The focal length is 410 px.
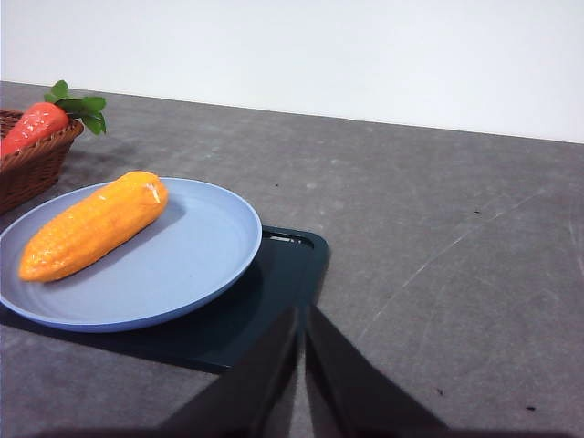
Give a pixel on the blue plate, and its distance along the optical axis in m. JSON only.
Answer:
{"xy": [192, 265], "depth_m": 0.337}

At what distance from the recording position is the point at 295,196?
466 millimetres

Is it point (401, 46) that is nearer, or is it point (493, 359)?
point (493, 359)

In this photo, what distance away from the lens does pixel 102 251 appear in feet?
1.06

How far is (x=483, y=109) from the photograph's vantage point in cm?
67.3

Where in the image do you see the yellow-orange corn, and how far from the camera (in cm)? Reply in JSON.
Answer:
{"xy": [94, 225], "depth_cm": 31.3}

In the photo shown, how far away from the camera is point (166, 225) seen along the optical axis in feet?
1.26

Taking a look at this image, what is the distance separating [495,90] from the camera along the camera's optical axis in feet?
2.15

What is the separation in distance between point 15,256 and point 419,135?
0.57 metres

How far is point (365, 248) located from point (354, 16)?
431 millimetres

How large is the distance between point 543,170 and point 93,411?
0.59 metres

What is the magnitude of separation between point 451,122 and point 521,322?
1.516 ft

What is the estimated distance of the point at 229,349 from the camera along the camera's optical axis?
269mm

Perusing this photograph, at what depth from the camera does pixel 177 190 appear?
41.3 centimetres

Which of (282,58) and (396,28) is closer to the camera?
(396,28)

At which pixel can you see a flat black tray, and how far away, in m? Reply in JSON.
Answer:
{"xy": [275, 292], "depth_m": 0.320}

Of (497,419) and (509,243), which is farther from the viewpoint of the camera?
(509,243)

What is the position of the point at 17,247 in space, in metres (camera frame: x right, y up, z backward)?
(-0.216, -0.023, -0.316)

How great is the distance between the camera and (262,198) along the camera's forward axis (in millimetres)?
460

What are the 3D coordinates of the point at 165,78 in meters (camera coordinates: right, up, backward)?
(-0.248, 0.260, -0.767)
